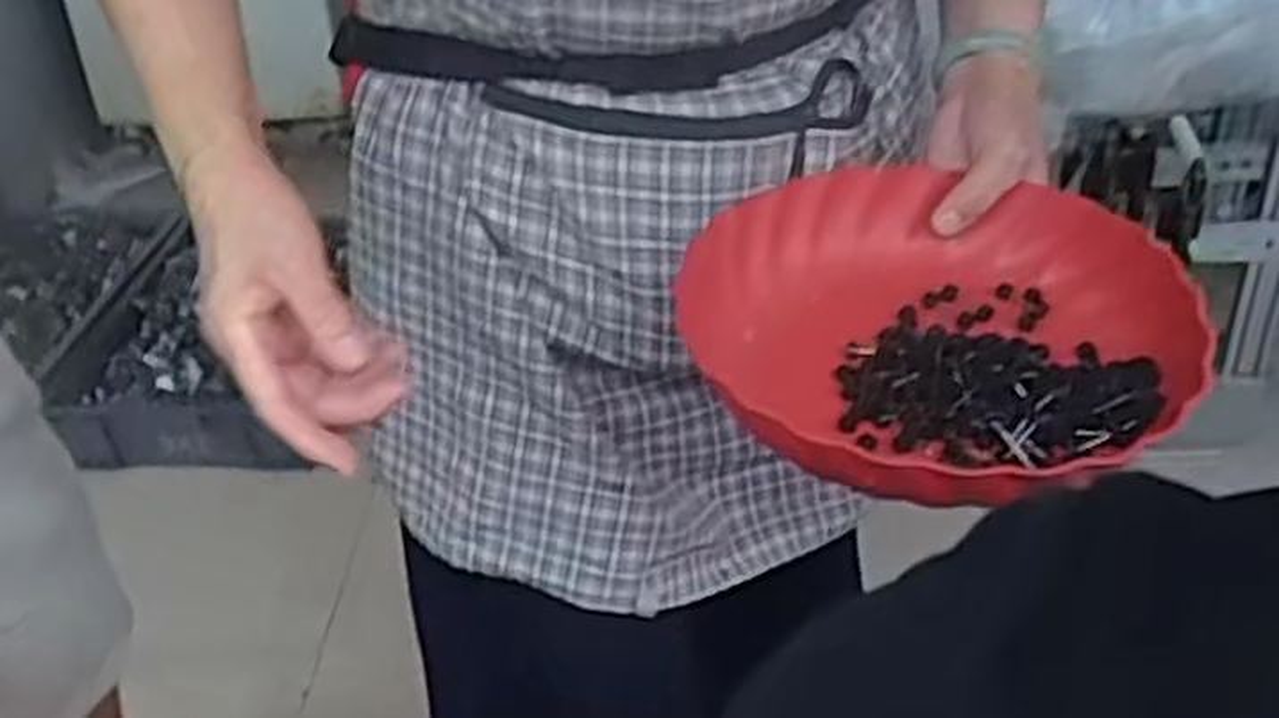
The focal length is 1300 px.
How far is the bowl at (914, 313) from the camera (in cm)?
64.1
